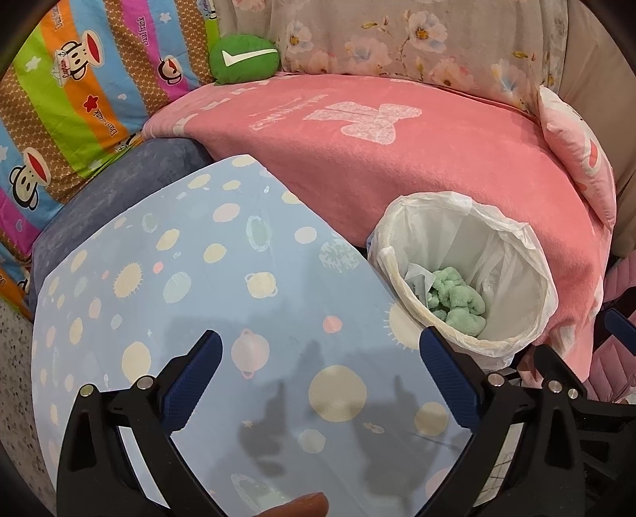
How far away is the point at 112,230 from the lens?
37.9 cm

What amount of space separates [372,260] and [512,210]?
0.822 ft

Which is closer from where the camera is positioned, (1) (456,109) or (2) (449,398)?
(2) (449,398)

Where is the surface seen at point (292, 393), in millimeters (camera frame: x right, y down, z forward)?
(-24, 126, 201)

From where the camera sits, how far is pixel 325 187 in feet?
1.58

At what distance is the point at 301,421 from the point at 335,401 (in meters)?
0.04

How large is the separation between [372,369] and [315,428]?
0.08m

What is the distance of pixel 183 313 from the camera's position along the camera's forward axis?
258 millimetres

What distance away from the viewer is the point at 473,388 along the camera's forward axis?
6.1 cm

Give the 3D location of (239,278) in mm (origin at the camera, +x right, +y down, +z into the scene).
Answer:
(-96, 25, 286)

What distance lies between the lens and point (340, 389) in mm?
201

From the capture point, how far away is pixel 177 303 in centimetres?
26.7

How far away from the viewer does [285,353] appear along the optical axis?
8.91 inches

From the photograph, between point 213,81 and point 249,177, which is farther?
point 213,81

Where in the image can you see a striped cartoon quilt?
[79, 99]

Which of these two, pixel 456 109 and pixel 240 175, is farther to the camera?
pixel 456 109

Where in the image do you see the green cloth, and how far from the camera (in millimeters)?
(456,302), 377 millimeters

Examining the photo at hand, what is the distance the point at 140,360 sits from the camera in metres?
0.22

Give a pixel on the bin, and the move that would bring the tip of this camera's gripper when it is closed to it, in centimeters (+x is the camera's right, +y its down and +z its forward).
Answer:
(517, 245), offset (30.1, -5.3, 14.9)

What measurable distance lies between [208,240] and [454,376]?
340mm

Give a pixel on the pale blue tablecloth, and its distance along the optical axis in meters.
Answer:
(179,279), 0.289 meters
